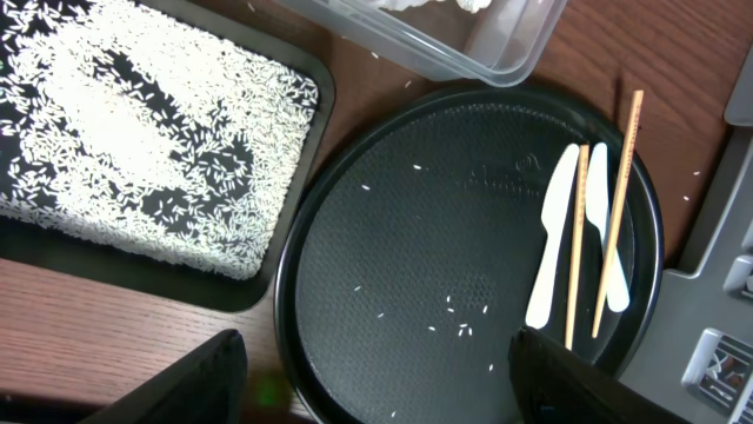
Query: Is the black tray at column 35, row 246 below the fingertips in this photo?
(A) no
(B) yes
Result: (A) no
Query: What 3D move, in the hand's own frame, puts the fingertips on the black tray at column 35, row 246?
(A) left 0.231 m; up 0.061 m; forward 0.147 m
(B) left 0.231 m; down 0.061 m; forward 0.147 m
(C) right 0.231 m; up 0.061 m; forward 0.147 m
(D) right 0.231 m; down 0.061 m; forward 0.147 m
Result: (B) left 0.231 m; down 0.061 m; forward 0.147 m
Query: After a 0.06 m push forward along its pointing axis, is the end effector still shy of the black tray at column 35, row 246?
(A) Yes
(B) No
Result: (A) Yes
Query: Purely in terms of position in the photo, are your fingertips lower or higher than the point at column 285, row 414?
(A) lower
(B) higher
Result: (B) higher
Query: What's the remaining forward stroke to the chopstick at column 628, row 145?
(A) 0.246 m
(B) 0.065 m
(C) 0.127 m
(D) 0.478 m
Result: (A) 0.246 m
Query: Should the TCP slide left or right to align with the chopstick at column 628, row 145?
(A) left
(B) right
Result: (B) right
